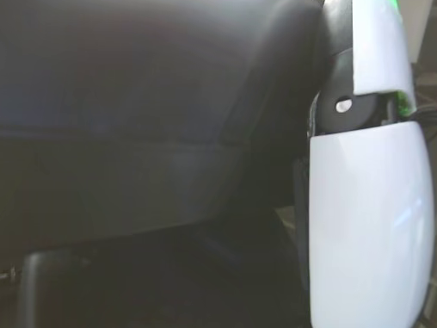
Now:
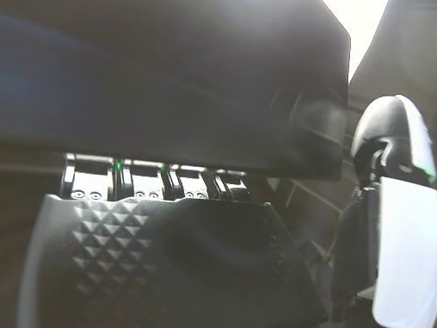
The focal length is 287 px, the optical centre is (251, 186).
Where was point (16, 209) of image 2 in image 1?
out of view
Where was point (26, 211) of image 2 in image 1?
out of view
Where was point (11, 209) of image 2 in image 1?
out of view
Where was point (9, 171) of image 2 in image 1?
out of view
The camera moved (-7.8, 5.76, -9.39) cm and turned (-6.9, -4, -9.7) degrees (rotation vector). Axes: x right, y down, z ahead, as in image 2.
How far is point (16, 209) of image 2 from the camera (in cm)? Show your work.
Same point in image 1: out of view, so can't triangulate
Estimated depth: about 55.2 cm
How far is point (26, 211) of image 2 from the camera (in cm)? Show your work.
Same point in image 1: out of view, so can't triangulate
Estimated depth: about 56.1 cm
